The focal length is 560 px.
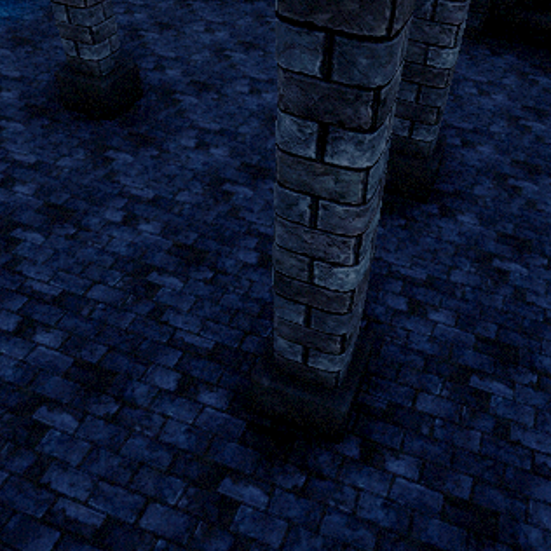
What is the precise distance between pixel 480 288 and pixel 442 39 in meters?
2.34

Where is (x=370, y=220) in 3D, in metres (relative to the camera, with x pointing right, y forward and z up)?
(0.51, 2.86, 0.29)

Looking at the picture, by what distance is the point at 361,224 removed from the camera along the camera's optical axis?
2.77m

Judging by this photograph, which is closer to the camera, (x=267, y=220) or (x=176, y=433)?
(x=176, y=433)

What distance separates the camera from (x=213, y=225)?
19.0 feet

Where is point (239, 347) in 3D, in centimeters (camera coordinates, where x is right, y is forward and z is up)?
(-27, 474, -59)

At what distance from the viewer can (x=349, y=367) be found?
3987 millimetres

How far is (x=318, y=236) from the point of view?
2.88 m

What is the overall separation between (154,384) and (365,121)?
2.94 m

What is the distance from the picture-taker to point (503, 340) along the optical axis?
188 inches

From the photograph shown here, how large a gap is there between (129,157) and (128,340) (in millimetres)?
2656

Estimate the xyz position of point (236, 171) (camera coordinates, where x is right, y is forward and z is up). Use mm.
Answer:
(-419, 6436, 1211)

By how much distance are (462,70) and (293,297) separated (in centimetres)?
669

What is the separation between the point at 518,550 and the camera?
361 centimetres

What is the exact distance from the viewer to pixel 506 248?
18.3 feet

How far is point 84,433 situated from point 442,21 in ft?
14.6

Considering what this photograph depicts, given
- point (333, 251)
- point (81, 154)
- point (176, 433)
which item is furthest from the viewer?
point (81, 154)

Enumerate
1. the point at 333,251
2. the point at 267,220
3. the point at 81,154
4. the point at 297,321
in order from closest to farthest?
the point at 333,251 < the point at 297,321 < the point at 267,220 < the point at 81,154

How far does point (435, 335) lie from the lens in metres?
4.81

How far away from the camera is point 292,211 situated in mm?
2844

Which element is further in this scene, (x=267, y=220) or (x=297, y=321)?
(x=267, y=220)

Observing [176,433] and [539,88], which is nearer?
[176,433]

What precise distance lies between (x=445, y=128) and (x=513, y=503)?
16.2 feet
